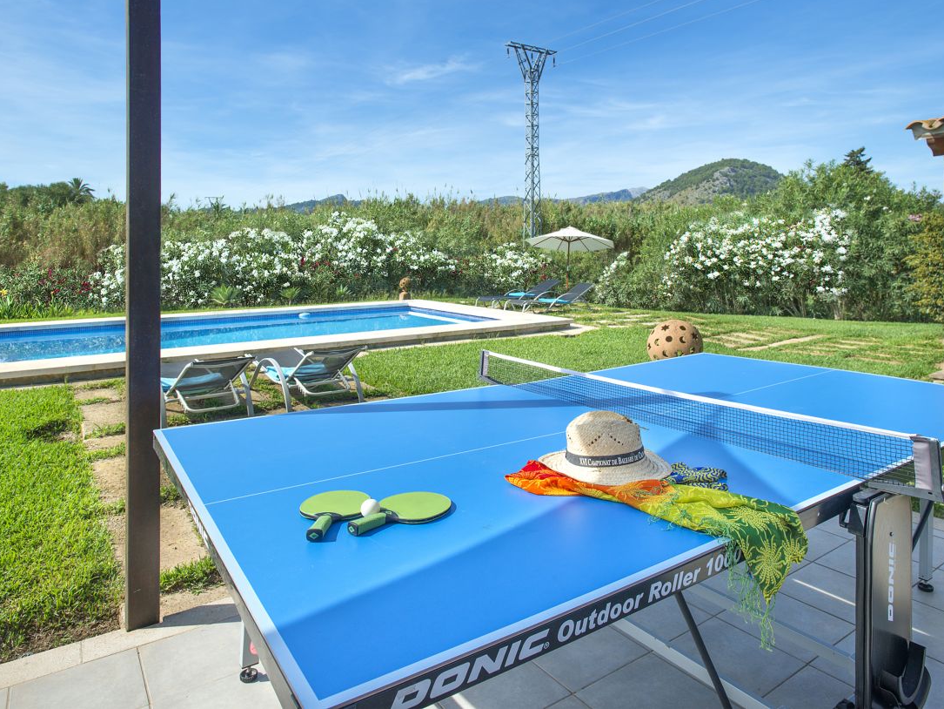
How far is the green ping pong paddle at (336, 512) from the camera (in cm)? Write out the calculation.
Edges: (305, 535), (369, 496)
Actual size ~ 22.2 cm
Size in the image = sqrt((369 - 305)**2 + (535 - 496)**2) = 75 px
Focal length ~ 660 px
Distance = focal length * actual size / size in the image = 660 * 22.2 / 75 = 195.4 cm
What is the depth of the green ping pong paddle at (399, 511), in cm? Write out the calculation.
Edges: (347, 523), (452, 503)
Actual size ~ 31.2 cm
Size in the image = sqrt((452 - 347)**2 + (523 - 503)**2) = 107 px
Distance = focal length * actual size / size in the image = 660 * 31.2 / 107 = 192.4 cm
